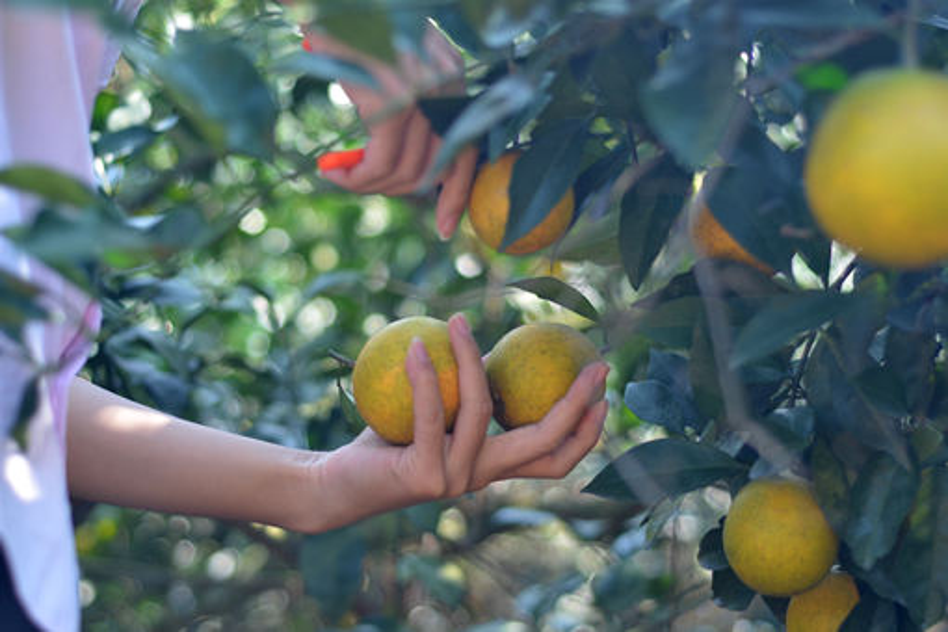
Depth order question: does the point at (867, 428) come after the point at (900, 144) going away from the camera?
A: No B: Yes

B

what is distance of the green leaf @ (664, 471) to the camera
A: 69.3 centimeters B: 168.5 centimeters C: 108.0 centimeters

C

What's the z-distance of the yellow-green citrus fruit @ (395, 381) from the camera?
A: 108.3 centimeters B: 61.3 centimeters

A

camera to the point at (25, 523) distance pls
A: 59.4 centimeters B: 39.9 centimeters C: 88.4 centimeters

C

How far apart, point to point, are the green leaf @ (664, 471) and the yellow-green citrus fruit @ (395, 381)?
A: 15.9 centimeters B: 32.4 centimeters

A

